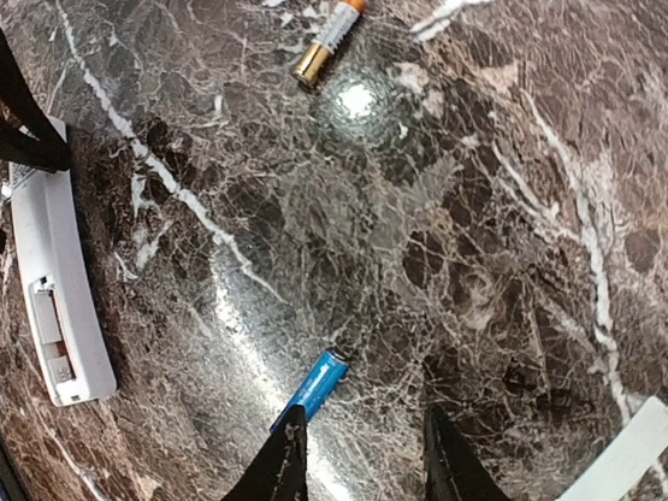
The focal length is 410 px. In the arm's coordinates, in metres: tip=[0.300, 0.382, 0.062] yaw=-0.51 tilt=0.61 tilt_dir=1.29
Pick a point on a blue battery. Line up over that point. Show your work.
Blue battery: at (330, 367)
Spot straight below the gripper: (386, 376)
Error right in the image: about -0.019 m
Error up in the image: about 0.005 m
Image right, in the arm's axes = (cos(yaw), sin(yaw)) = (cos(-0.51), sin(-0.51)) = (0.873, -0.488)
Image up, in the arm's axes = (-sin(yaw), cos(yaw)) = (0.488, 0.873)
Move = error right * image right + error up * image up = -0.019 * (0.873, -0.488) + 0.005 * (0.488, 0.873) = (-0.014, 0.014) m
New position = tip + move = (0.300, 0.382) + (-0.014, 0.014) = (0.286, 0.396) m
Distance to move = sqrt((-0.014)^2 + 0.014^2) = 0.01980 m
Lined up before moving (within 0.02 m)? 0.01980 < 0.02, so yes
